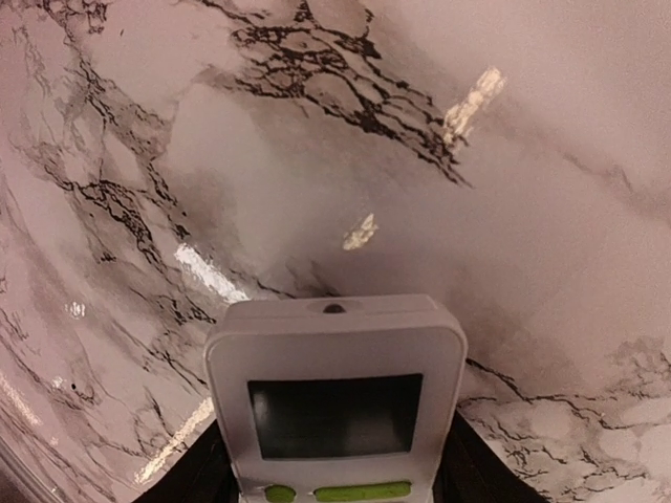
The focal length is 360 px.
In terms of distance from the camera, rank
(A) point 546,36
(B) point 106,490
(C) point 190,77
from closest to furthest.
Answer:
(A) point 546,36 → (C) point 190,77 → (B) point 106,490

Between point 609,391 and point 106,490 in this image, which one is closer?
point 609,391

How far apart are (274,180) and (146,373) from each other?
9.1cm

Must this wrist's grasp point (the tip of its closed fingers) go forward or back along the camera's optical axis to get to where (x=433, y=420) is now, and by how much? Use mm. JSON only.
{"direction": "back", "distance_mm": 21}

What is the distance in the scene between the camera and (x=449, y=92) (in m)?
0.076

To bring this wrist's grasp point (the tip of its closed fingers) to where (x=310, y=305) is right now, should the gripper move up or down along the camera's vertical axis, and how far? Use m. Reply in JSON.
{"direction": "up", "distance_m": 0.039}

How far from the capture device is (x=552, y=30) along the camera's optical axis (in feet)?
0.216

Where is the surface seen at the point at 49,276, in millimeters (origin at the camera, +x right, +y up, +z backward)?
(-118, -12, -122)

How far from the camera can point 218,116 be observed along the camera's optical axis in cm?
9.0

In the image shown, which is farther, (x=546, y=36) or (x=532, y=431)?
(x=532, y=431)

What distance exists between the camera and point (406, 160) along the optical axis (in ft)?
0.271

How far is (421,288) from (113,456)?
0.593ft

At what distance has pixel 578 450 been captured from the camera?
0.300ft

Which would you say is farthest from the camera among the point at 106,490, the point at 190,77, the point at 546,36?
the point at 106,490

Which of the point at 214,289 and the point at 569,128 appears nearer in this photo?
the point at 569,128

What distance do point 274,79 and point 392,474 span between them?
10.4cm

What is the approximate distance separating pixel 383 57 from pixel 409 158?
26mm

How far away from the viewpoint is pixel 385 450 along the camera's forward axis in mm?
75

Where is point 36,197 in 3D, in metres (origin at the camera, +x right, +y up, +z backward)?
(-0.119, 0.021, -0.114)

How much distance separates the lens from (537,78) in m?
0.070

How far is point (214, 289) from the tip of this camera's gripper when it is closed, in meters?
0.054

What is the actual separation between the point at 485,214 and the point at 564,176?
0.023 metres

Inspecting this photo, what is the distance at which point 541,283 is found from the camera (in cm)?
8.2

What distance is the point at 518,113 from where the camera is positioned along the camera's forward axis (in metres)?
0.074

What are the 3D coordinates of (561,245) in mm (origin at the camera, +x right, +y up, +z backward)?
(60, 1, -79)

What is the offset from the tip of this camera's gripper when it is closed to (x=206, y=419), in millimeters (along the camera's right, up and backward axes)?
(-48, -13, -26)

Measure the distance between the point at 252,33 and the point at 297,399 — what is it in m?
0.090
